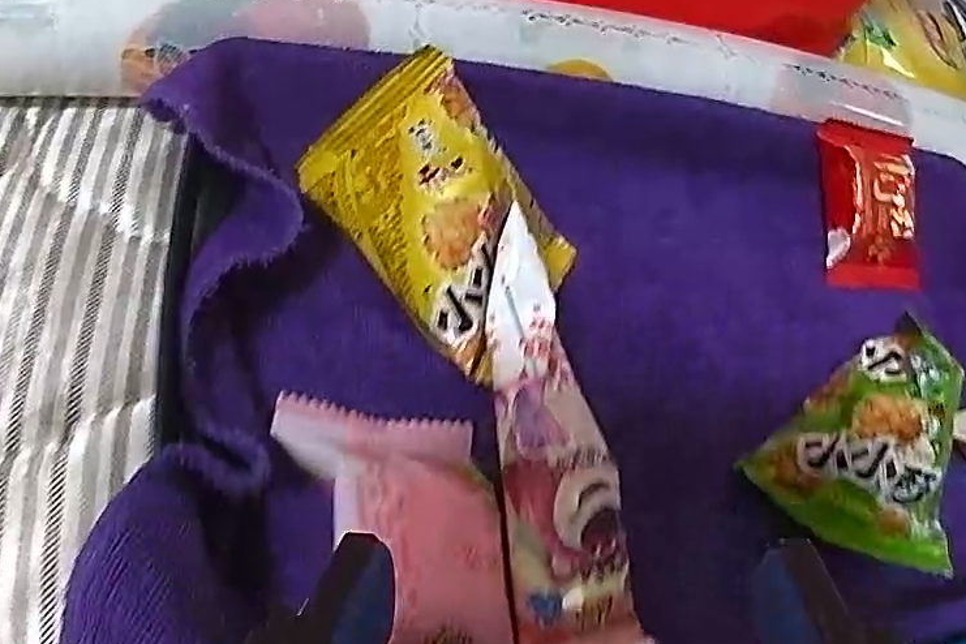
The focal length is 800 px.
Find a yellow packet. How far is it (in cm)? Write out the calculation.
Location: (419, 193)
Edges: (379, 277), (510, 165)
Span in pixels = √((510 - 379)² + (277 - 165)²) = 172 px
True span ≈ 4.7 cm
Depth = focal length · true span / span in pixels = 800 · 4.7 / 172 = 21.9 cm
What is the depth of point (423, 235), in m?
0.205
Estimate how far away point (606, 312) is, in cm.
25.4
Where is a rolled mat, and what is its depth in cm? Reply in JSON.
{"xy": [41, 37], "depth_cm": 20.1}
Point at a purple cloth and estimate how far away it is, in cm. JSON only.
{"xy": [692, 271], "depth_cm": 28.1}
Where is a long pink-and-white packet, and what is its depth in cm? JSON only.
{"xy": [556, 493], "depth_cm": 17.6}
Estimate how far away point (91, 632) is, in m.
0.118
